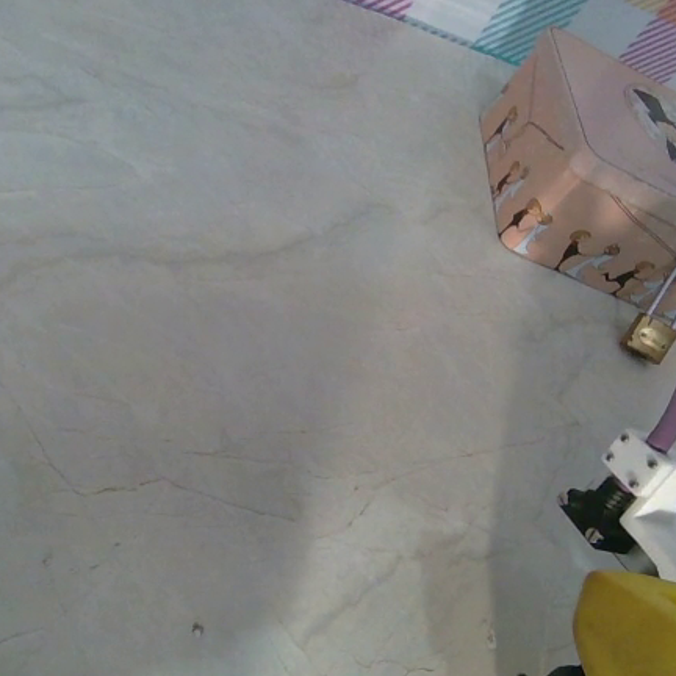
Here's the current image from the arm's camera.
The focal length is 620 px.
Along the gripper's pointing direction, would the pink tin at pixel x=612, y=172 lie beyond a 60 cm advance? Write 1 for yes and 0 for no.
0
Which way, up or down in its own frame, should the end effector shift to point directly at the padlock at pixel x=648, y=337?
down
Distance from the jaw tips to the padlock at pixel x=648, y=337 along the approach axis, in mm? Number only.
322
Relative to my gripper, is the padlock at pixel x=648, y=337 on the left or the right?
right
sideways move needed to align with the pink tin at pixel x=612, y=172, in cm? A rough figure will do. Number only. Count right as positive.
+22
